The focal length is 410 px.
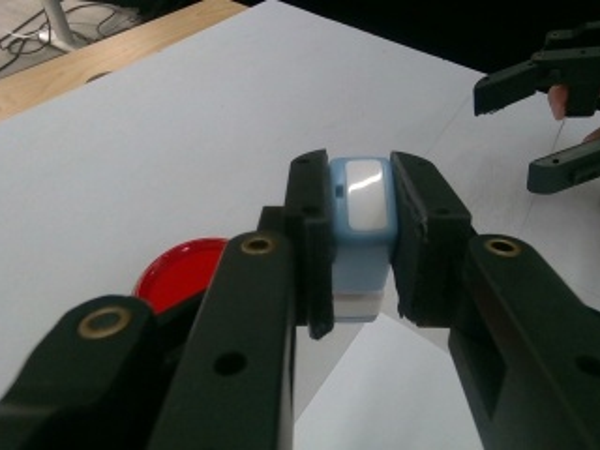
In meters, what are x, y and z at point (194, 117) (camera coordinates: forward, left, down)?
(0.355, 0.090, -0.092)

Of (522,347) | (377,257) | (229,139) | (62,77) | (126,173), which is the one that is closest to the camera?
(522,347)

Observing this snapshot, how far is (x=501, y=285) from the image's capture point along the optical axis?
0.216 feet

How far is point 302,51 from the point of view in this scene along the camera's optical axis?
1.461 ft

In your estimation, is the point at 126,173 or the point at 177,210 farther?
the point at 126,173

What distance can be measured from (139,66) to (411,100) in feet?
0.867

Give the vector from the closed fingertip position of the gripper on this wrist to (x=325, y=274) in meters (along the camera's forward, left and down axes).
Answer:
(-0.018, 0.007, 0.015)

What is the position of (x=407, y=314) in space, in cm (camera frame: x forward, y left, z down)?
(9.4, -2.5, 2.1)

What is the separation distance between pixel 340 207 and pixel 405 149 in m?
0.259

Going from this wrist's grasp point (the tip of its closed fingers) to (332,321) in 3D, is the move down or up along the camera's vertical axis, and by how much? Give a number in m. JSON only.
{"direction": "down", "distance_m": 0.027}

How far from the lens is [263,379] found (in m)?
0.051

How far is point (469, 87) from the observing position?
0.419 meters

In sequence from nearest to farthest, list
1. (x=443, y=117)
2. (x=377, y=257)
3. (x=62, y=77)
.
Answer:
1. (x=377, y=257)
2. (x=443, y=117)
3. (x=62, y=77)

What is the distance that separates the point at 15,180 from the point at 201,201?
0.127 m

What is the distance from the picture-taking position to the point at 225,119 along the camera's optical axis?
35.5 cm

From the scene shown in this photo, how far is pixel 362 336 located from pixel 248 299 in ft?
0.571

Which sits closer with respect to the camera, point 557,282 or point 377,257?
point 557,282

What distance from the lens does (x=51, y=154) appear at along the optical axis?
31.2 cm

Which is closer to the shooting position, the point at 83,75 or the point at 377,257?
the point at 377,257

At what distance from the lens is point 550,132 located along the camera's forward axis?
37.2 cm

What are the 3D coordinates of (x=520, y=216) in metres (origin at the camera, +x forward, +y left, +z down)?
(0.296, -0.167, -0.006)

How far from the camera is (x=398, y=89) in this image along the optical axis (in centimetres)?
40.7

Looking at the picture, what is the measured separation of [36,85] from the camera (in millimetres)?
405

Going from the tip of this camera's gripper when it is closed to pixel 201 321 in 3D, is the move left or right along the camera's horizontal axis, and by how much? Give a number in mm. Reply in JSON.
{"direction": "left", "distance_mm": 27}

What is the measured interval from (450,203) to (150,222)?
23.0 centimetres

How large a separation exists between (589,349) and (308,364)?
0.177m

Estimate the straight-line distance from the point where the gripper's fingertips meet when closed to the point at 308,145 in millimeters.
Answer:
240
